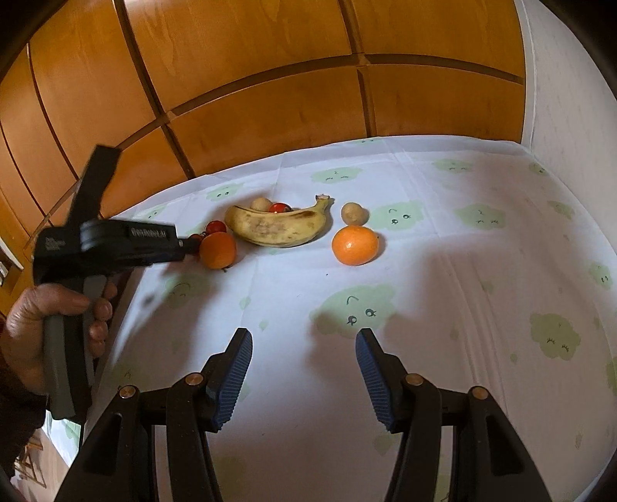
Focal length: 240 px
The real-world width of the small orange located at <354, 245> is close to 0.039 metres.
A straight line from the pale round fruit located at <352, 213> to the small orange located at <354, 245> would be 0.052 metres long.
